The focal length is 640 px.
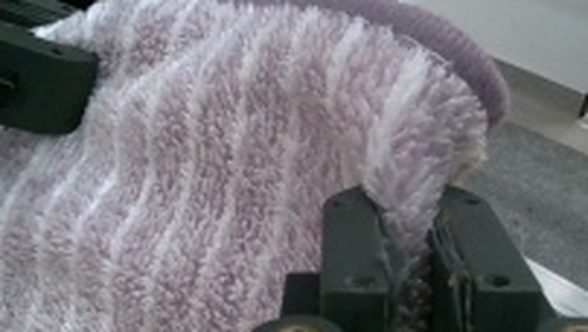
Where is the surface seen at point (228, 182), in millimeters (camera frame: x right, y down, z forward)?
(-14, 4, 141)

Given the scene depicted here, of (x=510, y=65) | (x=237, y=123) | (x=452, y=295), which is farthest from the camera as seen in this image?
(x=510, y=65)

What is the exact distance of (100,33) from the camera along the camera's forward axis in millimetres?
170

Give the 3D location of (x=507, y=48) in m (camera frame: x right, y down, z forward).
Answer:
(0.557, -0.306, 1.622)

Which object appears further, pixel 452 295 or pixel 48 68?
pixel 48 68

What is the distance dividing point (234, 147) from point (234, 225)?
0.017m

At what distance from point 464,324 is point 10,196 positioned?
0.143 metres

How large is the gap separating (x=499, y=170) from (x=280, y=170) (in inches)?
55.44

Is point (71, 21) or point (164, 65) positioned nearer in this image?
point (164, 65)

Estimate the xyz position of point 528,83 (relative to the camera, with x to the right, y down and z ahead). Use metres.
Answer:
(0.614, -0.217, 1.624)

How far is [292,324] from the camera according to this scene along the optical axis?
71 millimetres

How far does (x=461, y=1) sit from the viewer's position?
5.390 feet

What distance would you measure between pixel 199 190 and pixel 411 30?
0.065 metres

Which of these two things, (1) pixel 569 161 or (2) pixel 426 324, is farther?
(1) pixel 569 161

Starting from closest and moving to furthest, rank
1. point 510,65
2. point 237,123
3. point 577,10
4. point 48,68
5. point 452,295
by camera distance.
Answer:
point 452,295, point 237,123, point 48,68, point 577,10, point 510,65

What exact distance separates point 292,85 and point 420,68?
0.107 ft

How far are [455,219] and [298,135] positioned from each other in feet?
0.140

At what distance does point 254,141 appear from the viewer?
0.134 meters

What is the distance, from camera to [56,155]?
175 millimetres

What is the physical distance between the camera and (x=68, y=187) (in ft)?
0.557

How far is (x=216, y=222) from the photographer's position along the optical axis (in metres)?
0.143

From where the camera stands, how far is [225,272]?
0.140 metres

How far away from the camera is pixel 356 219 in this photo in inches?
3.67
